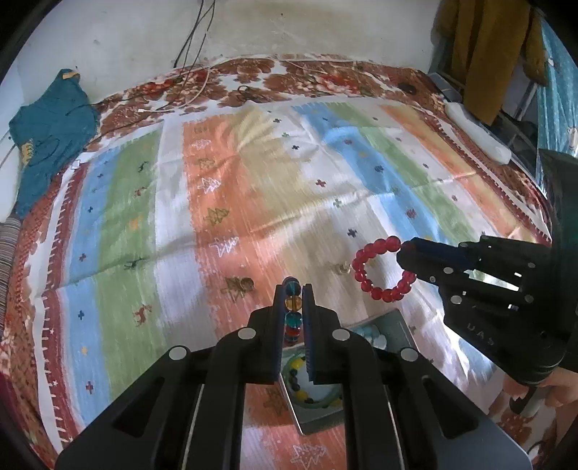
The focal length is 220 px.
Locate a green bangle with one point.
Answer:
[307, 394]

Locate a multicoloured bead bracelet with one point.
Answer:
[293,311]

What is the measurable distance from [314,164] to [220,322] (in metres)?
0.327

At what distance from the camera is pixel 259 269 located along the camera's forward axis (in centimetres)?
29.6

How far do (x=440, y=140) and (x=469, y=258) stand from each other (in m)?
0.719

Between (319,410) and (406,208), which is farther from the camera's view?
(406,208)

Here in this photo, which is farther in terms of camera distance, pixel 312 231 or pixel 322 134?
pixel 322 134

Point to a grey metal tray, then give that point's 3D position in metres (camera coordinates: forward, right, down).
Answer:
(314, 423), at (0.187, 0.025, 0.211)

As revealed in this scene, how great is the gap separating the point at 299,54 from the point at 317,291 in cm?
96.1

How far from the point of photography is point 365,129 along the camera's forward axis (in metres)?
0.534

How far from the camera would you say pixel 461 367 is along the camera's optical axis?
215 millimetres

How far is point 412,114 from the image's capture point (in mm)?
673

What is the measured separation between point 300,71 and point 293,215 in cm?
69.9

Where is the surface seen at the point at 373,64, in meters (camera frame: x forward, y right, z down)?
(0.795, 0.396, -0.857)

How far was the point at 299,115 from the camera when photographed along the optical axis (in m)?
0.534

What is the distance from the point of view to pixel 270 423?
0.600ft

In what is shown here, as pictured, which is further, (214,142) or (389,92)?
(389,92)

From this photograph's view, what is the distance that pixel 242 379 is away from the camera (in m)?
0.062

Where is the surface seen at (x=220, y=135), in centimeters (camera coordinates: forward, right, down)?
(45.1, -16.7, -23.7)

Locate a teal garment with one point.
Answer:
(51, 134)

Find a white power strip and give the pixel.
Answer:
(477,134)

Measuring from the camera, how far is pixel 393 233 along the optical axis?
34.7cm
